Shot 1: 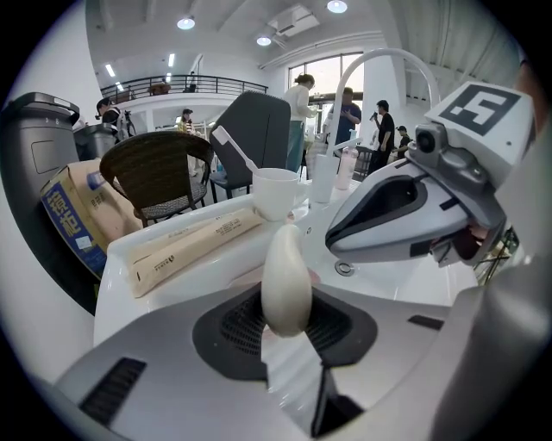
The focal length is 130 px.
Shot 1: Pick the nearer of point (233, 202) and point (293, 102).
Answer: It's point (233, 202).
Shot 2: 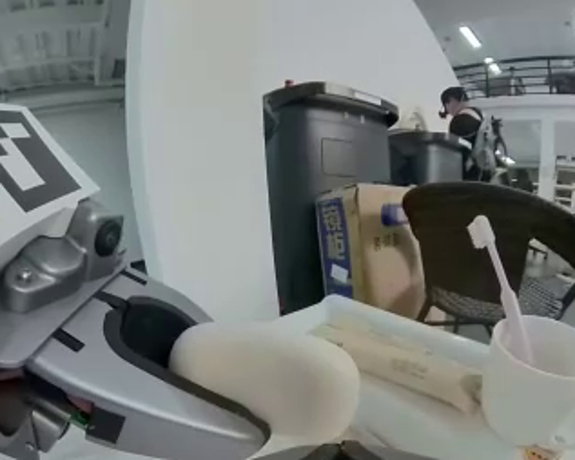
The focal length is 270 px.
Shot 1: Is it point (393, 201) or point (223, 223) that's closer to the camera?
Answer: Point (393, 201) is nearer the lens.
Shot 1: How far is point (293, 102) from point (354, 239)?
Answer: Straight line: 169.0 centimeters.
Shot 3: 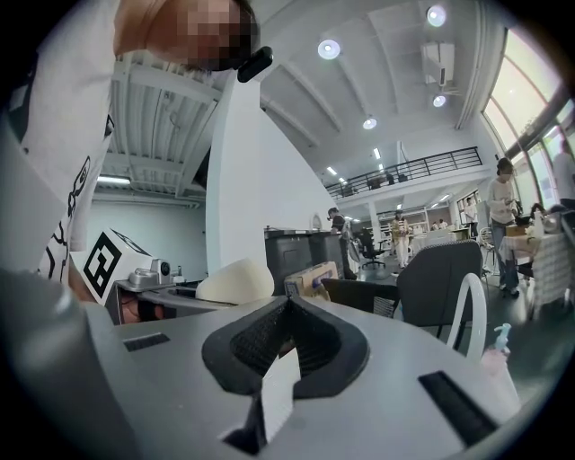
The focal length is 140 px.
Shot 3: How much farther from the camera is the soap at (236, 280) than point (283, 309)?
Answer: Roughly 3.3 centimeters farther from the camera.
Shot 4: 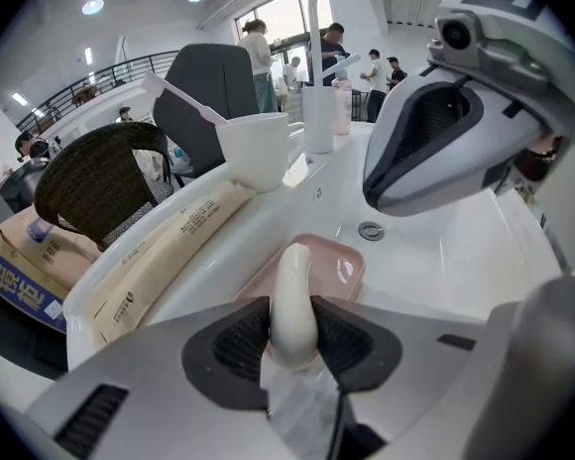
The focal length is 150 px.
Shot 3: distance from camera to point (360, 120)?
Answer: Around 389.1 centimeters.
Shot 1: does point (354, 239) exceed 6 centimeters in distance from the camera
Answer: yes
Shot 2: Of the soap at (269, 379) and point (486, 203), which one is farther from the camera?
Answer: Farther: point (486, 203)
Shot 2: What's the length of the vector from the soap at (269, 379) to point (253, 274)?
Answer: The distance is about 50.8 centimeters.
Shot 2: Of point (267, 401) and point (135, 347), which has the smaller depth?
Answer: Should be point (267, 401).
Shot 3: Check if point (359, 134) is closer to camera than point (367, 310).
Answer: no
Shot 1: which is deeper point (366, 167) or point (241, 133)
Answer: Point (366, 167), I'd say.
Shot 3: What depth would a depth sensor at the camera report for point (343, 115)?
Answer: Maybe 380.7 centimeters.
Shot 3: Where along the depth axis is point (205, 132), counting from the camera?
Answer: About 131.4 centimeters from the camera.
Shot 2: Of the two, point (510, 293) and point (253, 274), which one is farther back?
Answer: The farther one is point (253, 274).
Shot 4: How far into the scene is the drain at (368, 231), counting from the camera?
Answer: Somewhere near 31.7 centimeters.
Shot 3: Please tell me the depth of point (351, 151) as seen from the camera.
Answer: Approximately 497.8 centimeters.
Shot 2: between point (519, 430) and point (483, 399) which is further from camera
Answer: It's point (483, 399).
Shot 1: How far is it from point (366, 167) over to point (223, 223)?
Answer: About 373.3 centimeters, straight-line.
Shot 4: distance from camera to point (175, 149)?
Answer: Maybe 40.0 centimeters.
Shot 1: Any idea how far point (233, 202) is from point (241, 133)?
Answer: ~41.4 centimeters
